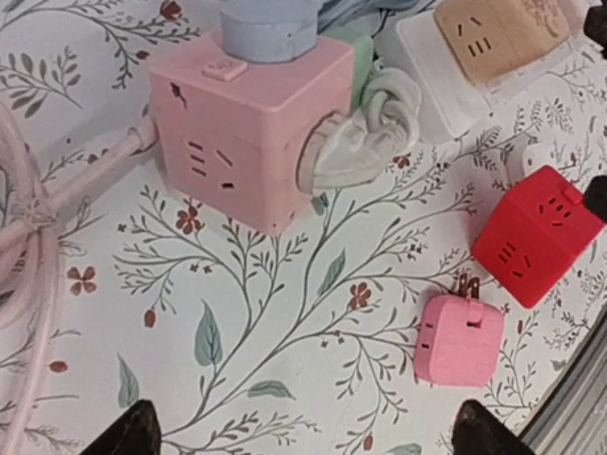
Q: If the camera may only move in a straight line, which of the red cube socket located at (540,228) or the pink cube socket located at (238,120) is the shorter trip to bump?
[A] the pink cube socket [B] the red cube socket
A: [A] the pink cube socket
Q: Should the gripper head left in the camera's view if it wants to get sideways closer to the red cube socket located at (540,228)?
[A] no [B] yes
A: [A] no
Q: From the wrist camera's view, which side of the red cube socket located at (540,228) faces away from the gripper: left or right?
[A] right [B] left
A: [A] right
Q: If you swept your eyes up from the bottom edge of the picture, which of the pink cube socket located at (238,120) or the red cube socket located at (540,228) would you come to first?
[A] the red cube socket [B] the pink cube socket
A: [A] the red cube socket
